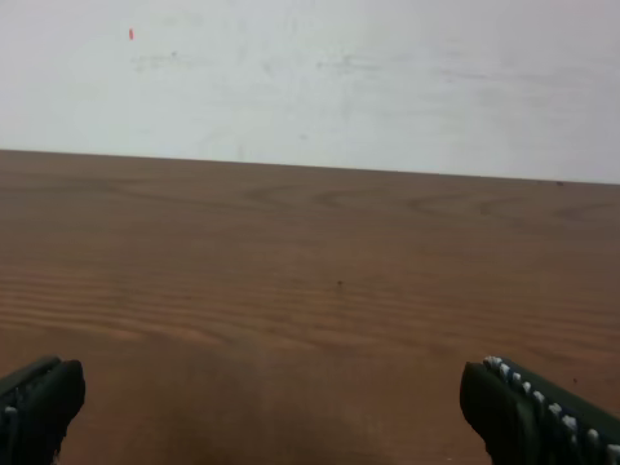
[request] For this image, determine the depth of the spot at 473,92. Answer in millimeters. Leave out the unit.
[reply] 575
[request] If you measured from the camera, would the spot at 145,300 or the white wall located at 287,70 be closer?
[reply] spot at 145,300
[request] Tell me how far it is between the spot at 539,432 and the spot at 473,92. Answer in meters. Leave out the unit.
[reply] 0.575
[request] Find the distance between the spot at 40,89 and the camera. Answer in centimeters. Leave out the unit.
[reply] 54.4
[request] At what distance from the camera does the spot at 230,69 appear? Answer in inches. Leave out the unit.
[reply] 21.4
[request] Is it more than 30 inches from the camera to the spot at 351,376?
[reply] no
